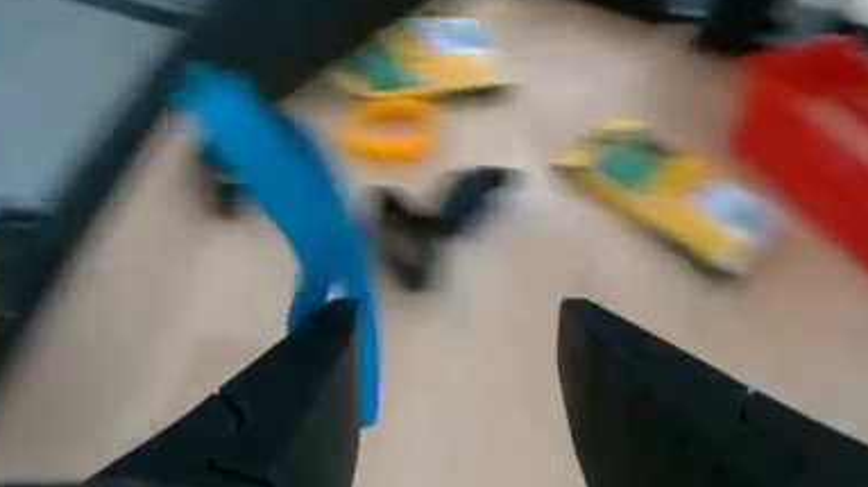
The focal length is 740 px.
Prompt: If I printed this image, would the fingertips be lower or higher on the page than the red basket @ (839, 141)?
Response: lower

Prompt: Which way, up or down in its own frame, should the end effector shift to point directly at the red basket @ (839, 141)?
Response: down

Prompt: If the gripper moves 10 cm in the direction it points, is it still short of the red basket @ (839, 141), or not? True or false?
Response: true

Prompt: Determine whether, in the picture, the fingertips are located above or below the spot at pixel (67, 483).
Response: above

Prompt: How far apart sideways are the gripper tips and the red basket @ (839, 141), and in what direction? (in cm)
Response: right 23.7 cm

